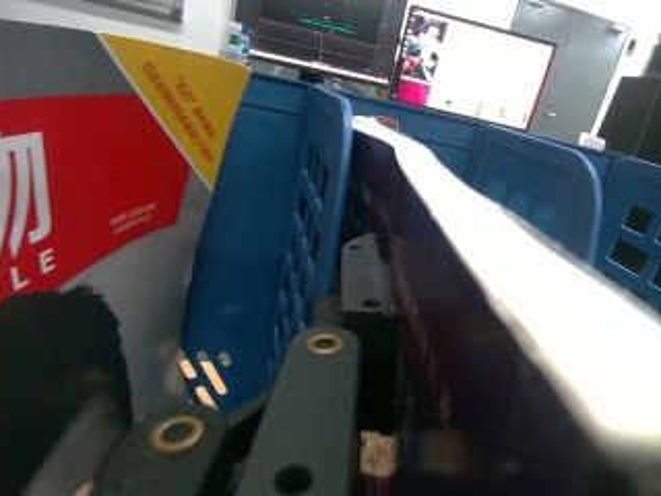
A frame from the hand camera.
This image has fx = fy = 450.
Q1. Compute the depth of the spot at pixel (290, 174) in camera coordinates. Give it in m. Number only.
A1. 0.20

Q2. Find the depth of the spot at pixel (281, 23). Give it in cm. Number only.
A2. 162

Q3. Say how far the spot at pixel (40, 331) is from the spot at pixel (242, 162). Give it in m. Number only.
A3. 0.10

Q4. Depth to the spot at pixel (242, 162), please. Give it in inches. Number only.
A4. 8

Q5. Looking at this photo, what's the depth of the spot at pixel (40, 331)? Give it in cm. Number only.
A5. 12

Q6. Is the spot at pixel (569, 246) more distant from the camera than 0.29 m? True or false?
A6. false

